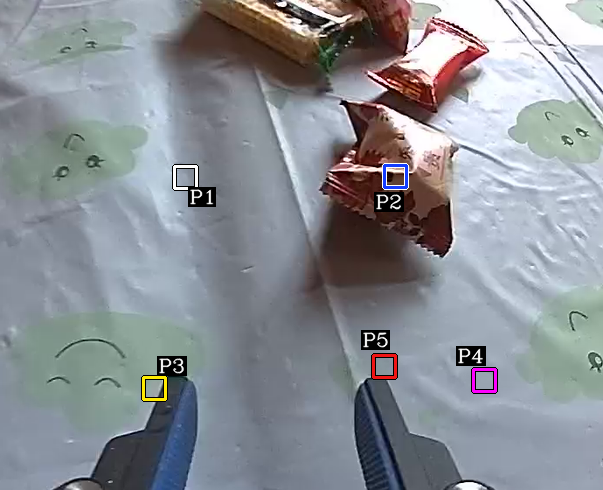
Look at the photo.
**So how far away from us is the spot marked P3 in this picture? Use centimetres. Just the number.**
16.6

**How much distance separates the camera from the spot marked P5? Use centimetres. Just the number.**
17.3

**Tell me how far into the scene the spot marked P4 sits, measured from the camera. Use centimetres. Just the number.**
17.0

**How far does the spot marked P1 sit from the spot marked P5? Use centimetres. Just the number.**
11.0

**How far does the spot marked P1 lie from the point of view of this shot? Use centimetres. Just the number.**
21.6

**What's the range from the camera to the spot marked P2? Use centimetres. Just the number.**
18.0

